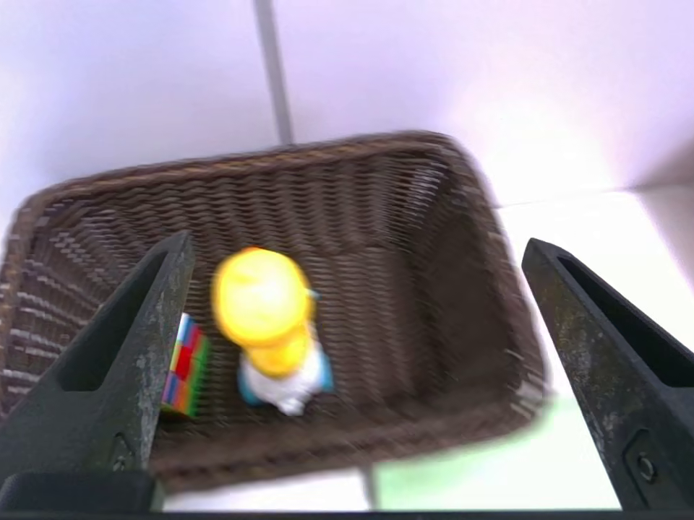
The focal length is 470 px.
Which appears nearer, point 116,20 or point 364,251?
point 116,20

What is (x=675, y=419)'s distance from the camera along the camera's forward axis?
0.240 ft

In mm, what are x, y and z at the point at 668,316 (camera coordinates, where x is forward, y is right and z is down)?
(363, 242, 43)

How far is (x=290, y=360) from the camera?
0.277 metres

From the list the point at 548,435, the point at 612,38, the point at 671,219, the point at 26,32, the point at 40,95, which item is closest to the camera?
the point at 26,32

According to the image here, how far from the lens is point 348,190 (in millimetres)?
335

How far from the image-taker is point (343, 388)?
0.325 metres

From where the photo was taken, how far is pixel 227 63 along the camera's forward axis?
0.255 meters

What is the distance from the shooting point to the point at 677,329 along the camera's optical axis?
356 millimetres

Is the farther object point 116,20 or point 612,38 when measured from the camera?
point 612,38

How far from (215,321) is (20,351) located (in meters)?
0.127

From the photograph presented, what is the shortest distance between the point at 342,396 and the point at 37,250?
221 mm

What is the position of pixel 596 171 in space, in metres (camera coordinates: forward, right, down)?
(0.395, 0.205, -0.073)

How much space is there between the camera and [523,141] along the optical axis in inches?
13.75

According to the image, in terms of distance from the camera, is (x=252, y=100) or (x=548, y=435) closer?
(x=252, y=100)

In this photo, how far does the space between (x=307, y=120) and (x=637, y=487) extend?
26.2cm

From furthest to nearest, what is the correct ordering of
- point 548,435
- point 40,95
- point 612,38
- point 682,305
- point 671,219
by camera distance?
point 671,219 → point 682,305 → point 548,435 → point 612,38 → point 40,95

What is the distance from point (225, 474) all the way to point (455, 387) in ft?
0.508

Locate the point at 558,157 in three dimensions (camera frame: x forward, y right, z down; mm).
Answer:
(371, 164, -80)

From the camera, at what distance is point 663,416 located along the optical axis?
0.076 m

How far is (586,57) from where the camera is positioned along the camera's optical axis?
292 mm

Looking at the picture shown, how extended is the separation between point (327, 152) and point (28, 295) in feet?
0.681

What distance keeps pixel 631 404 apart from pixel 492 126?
27.8cm
